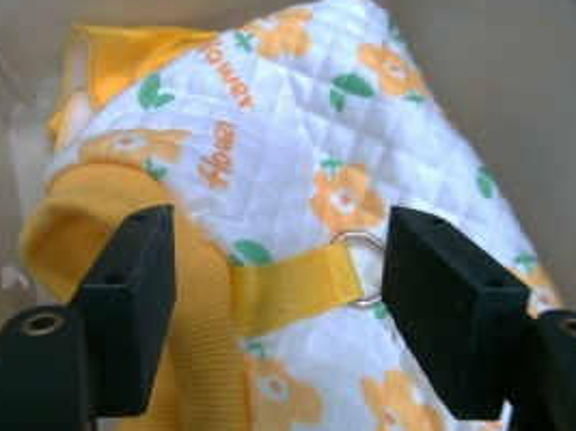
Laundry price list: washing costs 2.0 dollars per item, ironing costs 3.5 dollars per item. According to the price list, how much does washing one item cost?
2.0 dollars
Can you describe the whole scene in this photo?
A white quilted fabric item printed with orange flowers and green leaves lies in a greyish container. It has yellow ribbed trim and a short yellow strap holding a metal ring. Two black gripper fingers reach in from the lower left and right.
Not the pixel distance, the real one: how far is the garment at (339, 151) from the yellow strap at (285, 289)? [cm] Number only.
6
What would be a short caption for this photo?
Gripper over a floral quilted garment
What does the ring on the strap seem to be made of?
It seems to be made of shiny silver-coloured metal.
